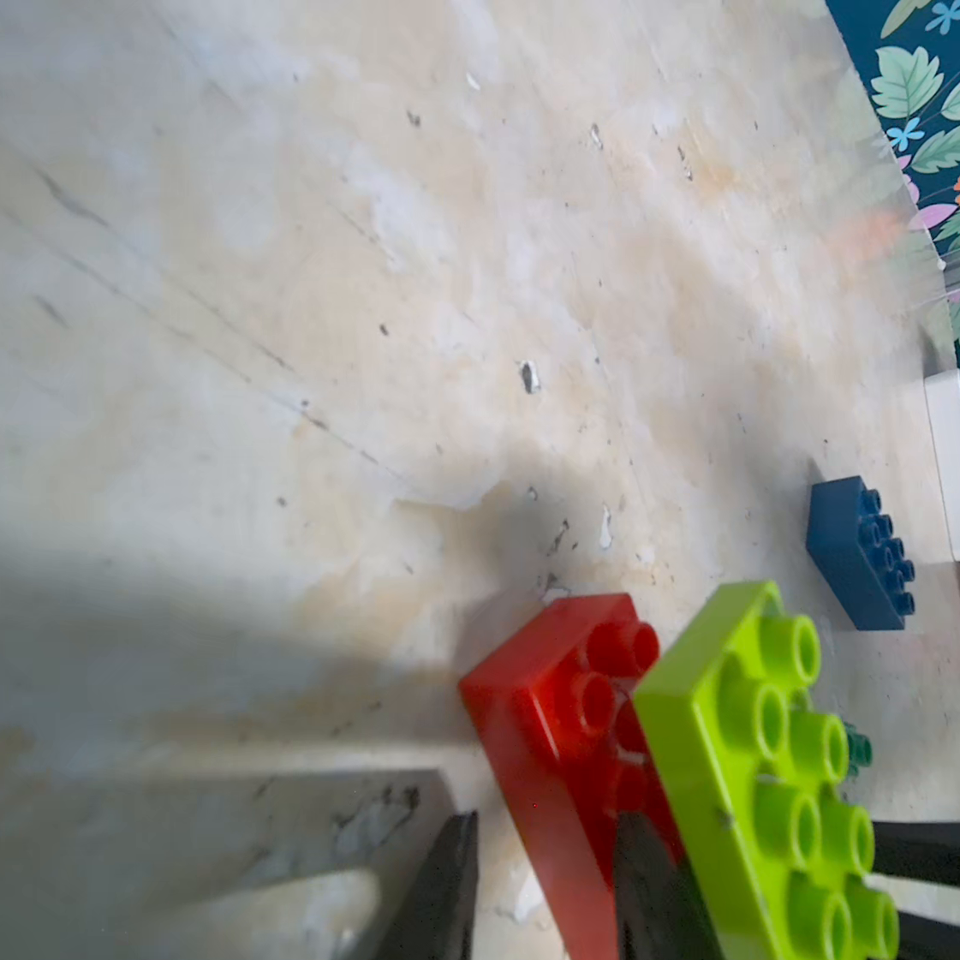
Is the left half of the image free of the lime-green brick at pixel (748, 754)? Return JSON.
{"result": "yes"}
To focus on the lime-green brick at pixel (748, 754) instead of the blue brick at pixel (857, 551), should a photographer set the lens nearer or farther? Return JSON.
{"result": "nearer"}
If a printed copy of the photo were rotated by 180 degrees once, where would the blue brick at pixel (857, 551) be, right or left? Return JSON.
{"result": "left"}
